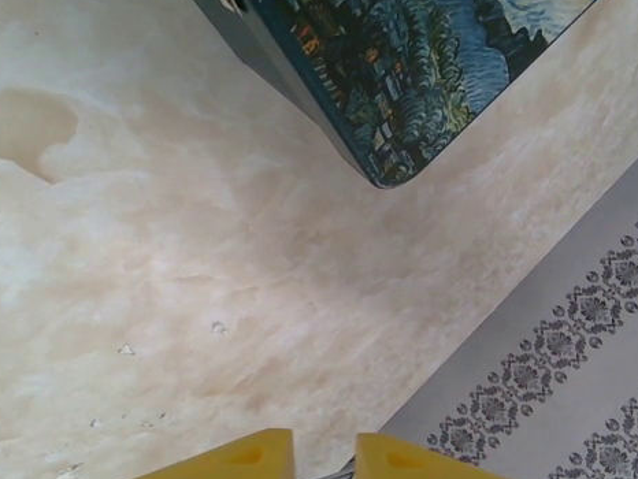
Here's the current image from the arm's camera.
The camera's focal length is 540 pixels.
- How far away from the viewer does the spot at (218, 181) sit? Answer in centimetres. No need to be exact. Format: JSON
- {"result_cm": 22}
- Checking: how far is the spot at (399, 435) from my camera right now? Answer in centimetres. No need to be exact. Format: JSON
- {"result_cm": 74}
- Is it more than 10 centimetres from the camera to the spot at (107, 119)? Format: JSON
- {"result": true}
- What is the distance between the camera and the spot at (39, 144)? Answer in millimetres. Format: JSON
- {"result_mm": 161}
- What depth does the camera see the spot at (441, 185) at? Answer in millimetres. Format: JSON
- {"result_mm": 343}
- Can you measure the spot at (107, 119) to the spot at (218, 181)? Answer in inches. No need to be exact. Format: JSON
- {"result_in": 2}
